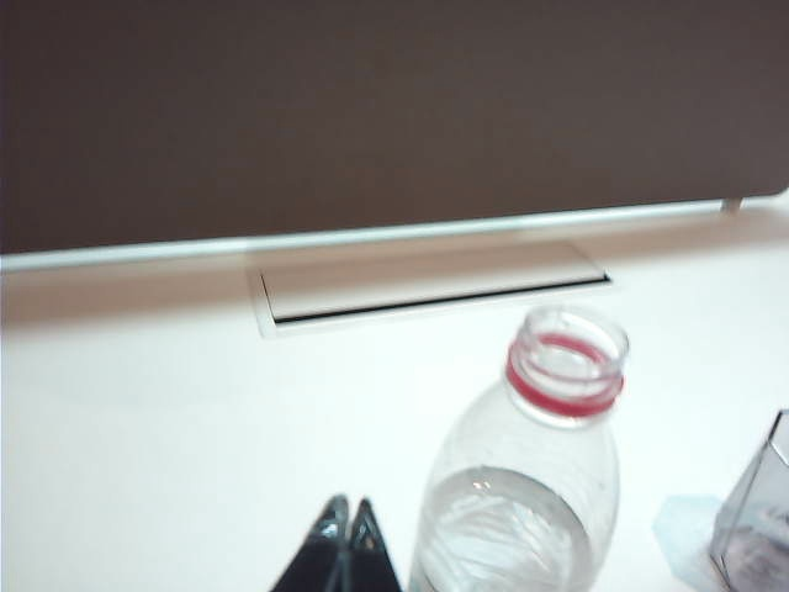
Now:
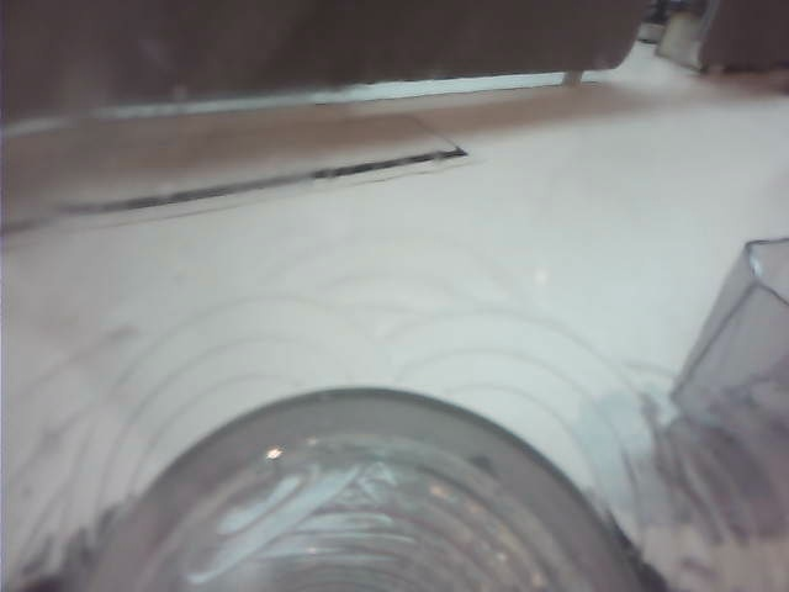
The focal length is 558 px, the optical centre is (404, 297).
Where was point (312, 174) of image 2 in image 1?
[486, 293]
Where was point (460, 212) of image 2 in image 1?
[598, 336]
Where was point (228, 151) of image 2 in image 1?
[429, 269]
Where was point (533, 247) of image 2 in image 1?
[654, 373]
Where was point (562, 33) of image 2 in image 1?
[720, 173]
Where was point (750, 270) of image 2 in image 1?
[773, 437]
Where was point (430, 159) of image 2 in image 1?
[581, 285]
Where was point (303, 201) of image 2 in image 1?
[478, 315]
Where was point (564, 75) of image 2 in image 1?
[721, 203]
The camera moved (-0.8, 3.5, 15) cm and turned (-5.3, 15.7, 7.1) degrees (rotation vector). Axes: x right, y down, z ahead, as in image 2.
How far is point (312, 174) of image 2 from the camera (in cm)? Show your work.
Match in image 1: (486, 293)
Lens distortion: small
Corrected for the turn = (486, 293) rotated by (5.3, -15.7, -7.1) degrees = (328, 240)
Disparity in y = 240 - 174 = 66 px
Pixels from centre = 240 - 297 = -57 px
Depth = (focal length * move down - pixels from centre * move ahead) / disparity = (558 * 3.5 - (-57) * 15) / 66 = (1953 - (-855)) / 66 = 2808 / 66 = 42.5 cm
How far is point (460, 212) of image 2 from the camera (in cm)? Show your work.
Match in image 1: (598, 336)
Lens distortion: small
Corrected for the turn = (598, 336) rotated by (5.3, -15.7, -7.1) degrees = (438, 270)
Disparity in y = 270 - 212 = 58 px
Pixels from centre = 270 - 297 = -27 px
Depth = (focal length * move down - pixels from centre * move ahead) / disparity = (558 * 3.5 - (-27) * 15) / 58 = (1953 - (-405)) / 58 = 2358 / 58 = 40.7 cm
